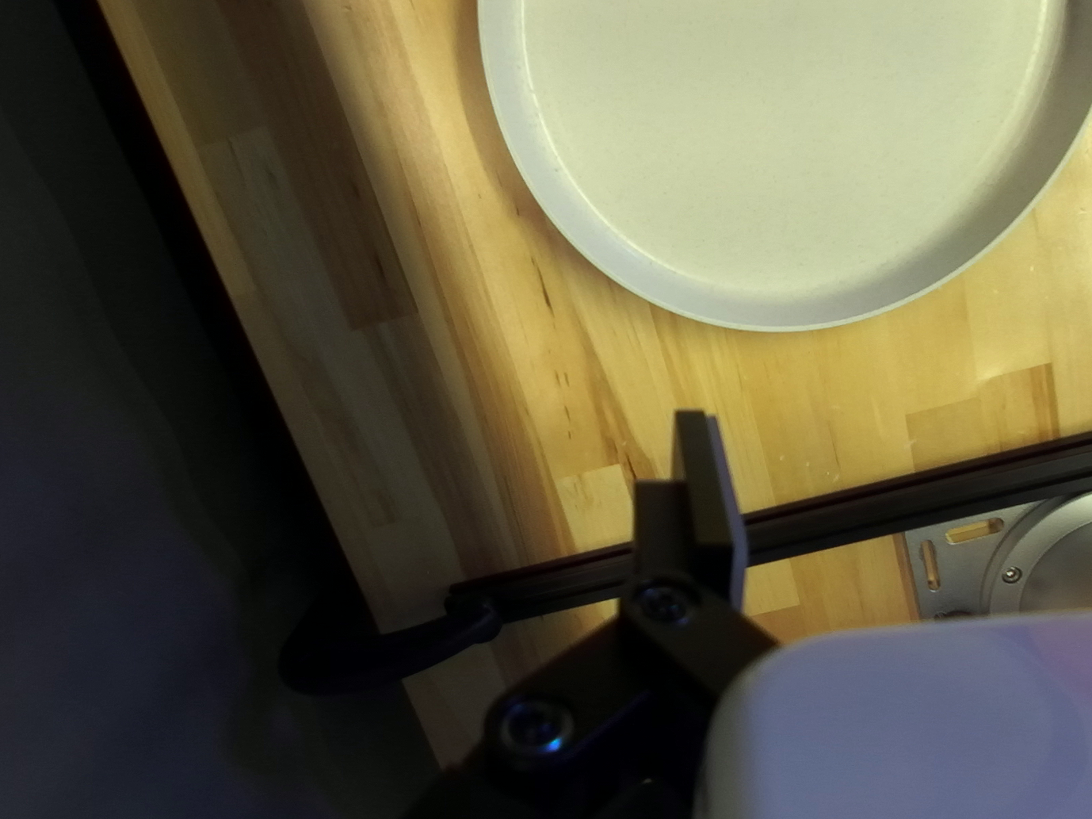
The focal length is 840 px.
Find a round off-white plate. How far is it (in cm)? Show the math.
Pixel: (784, 153)
Opposite edges: (517, 165), (1059, 165)
Size in pixels = 1059 - 517 = 542 px
True size ~ 22.3 cm
Distance from the camera = focal length * true size / size in pixels = 840 * 22.3 / 542 = 34.6 cm
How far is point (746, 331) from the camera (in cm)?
39.4
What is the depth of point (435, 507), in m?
0.432
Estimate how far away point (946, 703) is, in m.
0.071
